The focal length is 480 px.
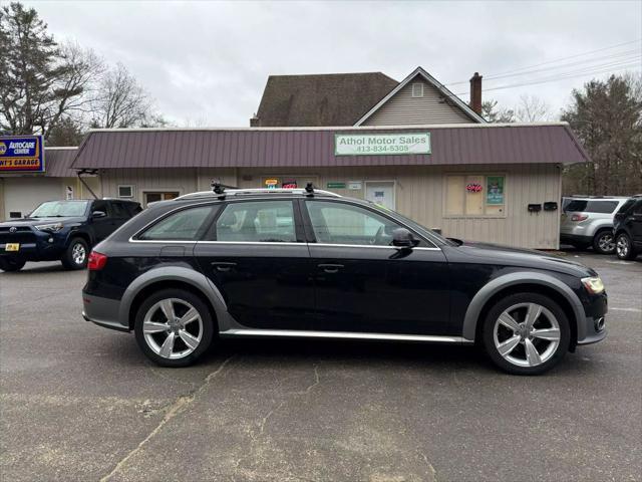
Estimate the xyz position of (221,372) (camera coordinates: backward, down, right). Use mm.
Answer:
(-4301, 1180, -900)

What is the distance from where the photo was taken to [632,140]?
94.1ft

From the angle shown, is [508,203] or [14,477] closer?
[14,477]

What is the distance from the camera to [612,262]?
12.8 m

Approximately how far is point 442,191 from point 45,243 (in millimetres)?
11166

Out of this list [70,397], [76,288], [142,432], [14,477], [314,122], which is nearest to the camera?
[14,477]

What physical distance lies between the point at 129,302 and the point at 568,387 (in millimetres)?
3874

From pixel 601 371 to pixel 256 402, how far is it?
3140mm

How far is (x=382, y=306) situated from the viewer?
13.7 feet

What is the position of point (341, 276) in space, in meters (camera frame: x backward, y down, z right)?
(-4.19, 0.31, 0.18)

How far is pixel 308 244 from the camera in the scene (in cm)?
429

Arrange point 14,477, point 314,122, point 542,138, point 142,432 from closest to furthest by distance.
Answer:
point 14,477 < point 142,432 < point 542,138 < point 314,122

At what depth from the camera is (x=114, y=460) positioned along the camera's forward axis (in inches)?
112

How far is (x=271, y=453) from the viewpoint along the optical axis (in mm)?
2922

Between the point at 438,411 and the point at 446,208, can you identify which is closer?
the point at 438,411

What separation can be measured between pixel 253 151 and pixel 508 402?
12.6m

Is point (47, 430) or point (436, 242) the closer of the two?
point (47, 430)

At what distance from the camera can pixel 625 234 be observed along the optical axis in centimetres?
1302

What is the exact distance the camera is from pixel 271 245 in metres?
4.34

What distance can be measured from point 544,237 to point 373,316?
1288 centimetres

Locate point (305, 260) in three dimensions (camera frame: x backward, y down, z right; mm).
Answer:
(-4227, 173, -138)

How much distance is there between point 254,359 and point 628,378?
337cm

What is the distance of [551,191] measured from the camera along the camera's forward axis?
1498cm
